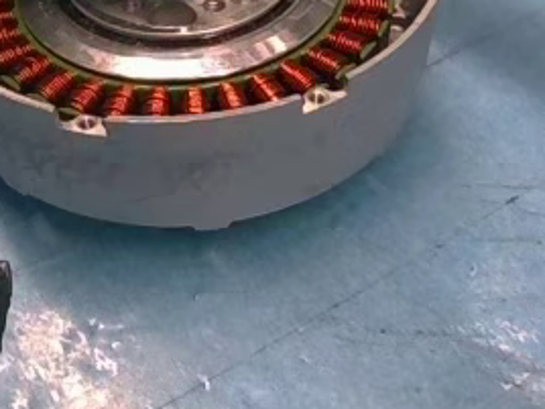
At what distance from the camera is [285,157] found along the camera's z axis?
129 mm

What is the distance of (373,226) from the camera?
5.86 inches

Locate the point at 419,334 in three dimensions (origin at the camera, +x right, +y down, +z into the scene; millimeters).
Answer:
(24, 22, 136)

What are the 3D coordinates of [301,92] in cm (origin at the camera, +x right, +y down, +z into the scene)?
(0.5, -1.8, 13.4)

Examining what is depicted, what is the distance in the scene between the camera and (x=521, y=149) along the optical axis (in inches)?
6.36

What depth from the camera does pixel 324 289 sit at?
0.461 ft

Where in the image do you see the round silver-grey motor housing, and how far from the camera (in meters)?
[179, 147], 0.121 meters

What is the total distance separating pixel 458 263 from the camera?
145mm

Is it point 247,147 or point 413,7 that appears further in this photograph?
point 413,7

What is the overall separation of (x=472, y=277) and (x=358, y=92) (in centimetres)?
3.9

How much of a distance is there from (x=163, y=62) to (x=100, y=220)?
0.108 feet

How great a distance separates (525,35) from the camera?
183 mm

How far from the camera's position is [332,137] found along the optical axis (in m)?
0.132

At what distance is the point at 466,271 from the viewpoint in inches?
5.65

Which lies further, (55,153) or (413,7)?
(413,7)

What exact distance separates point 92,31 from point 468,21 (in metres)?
0.089

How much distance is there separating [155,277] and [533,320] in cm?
6.4
